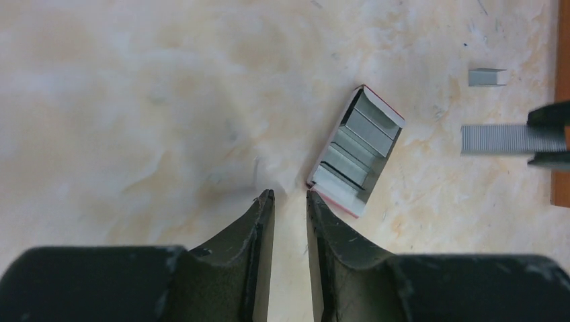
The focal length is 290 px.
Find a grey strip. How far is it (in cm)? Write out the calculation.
Position in the image: (487, 139)
Opposite edges: (513, 124), (513, 153)
Span in pixels = 153 - 124 = 29 px
Real span ≈ 1.3 cm
Distance from the camera = focal length · real span / span in pixels = 290 · 1.3 / 29 = 13.0 cm
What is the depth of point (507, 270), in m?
0.032
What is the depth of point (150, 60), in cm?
13.4
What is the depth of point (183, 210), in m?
0.142
